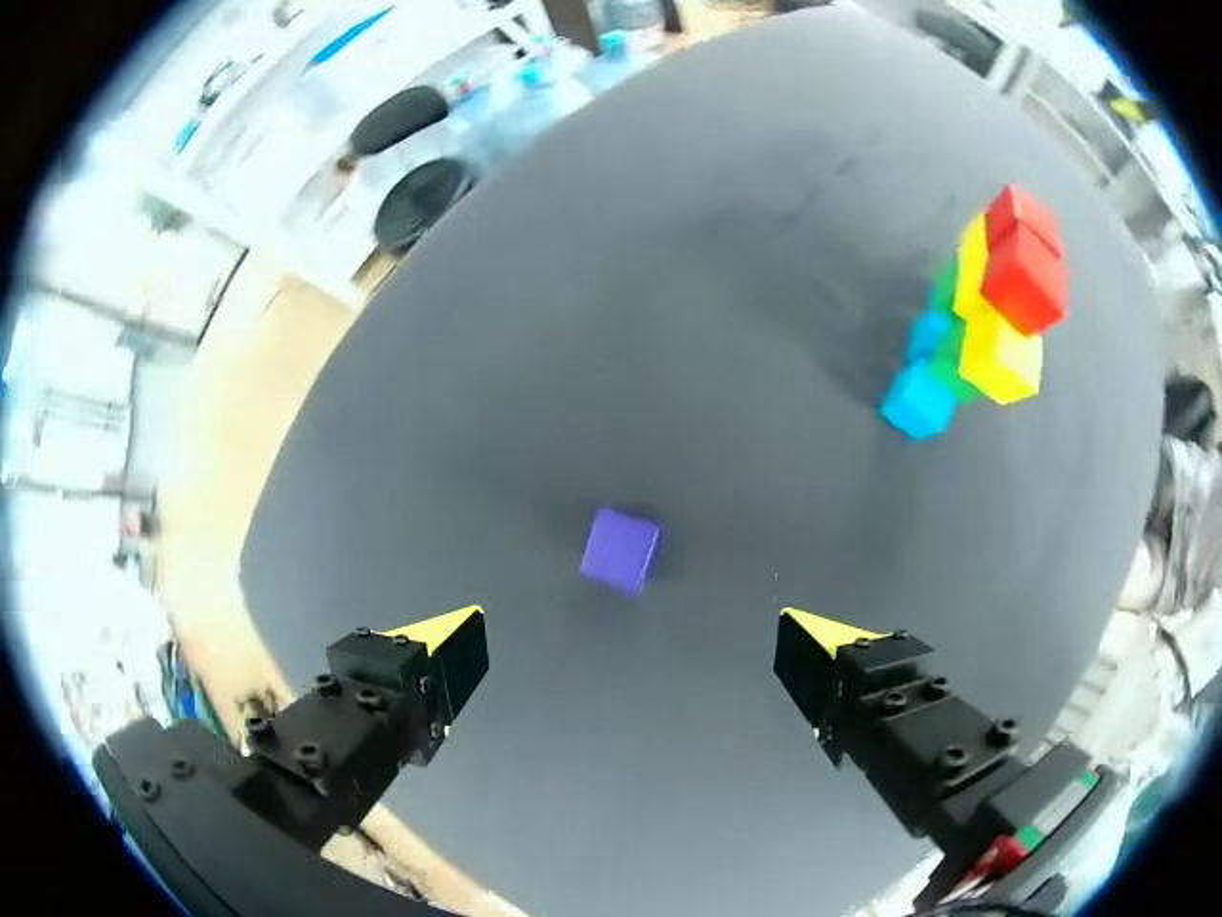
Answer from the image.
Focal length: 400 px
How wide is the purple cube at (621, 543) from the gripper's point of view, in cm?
2.9 centimeters
